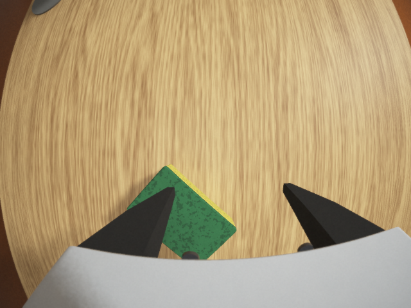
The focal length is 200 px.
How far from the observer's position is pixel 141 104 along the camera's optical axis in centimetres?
23.0

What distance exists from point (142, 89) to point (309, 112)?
0.214 m

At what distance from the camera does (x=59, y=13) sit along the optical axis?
0.739 ft

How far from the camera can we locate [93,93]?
22.8 cm

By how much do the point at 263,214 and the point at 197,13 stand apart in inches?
11.03

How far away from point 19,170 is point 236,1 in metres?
0.426

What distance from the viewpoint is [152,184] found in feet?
0.635

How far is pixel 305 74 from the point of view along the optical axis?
0.234 metres

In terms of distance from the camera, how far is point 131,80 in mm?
229

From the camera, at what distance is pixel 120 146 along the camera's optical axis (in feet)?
0.753

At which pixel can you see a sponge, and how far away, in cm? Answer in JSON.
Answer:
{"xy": [189, 215], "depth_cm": 19.5}

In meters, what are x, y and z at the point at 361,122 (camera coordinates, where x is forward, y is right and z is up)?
(0.236, 0.233, 0.048)

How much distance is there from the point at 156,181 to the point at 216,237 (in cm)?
8.4

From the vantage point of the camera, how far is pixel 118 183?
0.230 meters

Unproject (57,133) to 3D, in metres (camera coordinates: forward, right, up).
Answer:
(0.227, -0.206, 0.028)
